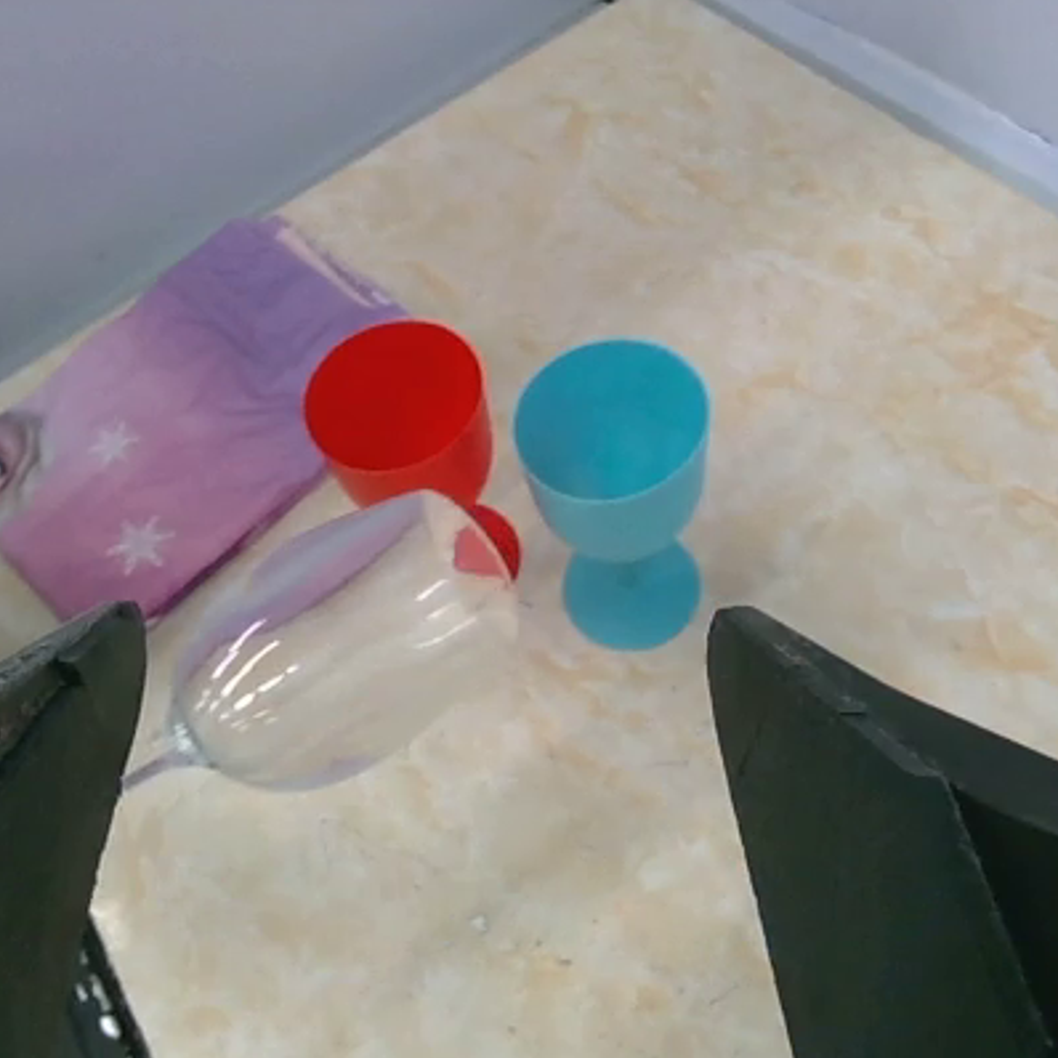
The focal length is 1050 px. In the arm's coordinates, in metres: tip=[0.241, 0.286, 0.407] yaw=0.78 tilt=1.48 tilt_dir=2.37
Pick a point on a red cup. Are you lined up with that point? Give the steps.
Red cup: at (397, 418)
Where the gripper would land if lowered straight down: (590, 1010)
Gap right in the image ≈ -0.069 m
Gap up in the image ≈ 0.251 m
Image right, in the arm's axes = (cos(yaw), sin(yaw)) = (cos(0.78), sin(0.78)) = (0.711, 0.703)
Image up, in the arm's axes = (-sin(yaw), cos(yaw)) = (-0.703, 0.711)
Move = gap right × image right + gap up × image up = -0.069 × (0.711, 0.703) + 0.251 × (-0.703, 0.711) = (-0.226, 0.130) m
New position = tip + move = (0.241, 0.286) + (-0.226, 0.130) = (0.015, 0.416) m
Length of the move = √((-0.226)² + 0.130²) = 0.261 m
Lined up (within 0.02 m)? 0.261 ≥ 0.02, so no
